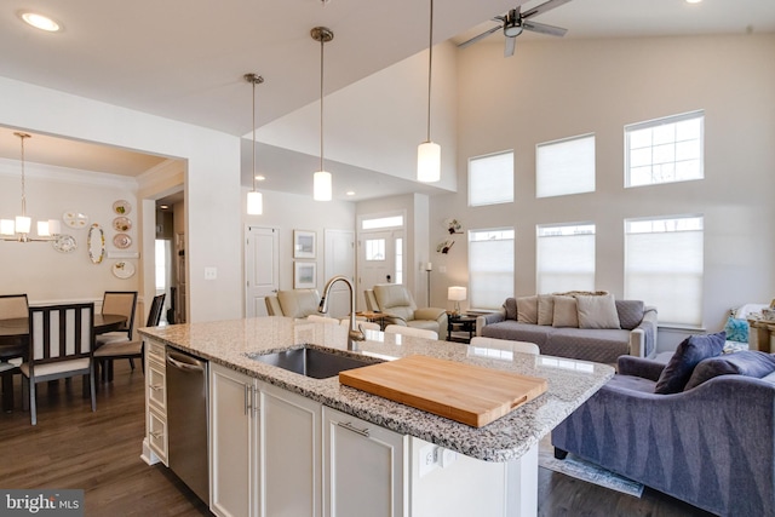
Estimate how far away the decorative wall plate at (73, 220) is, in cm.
523.8
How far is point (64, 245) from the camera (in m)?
5.148
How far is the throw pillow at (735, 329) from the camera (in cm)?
424.6
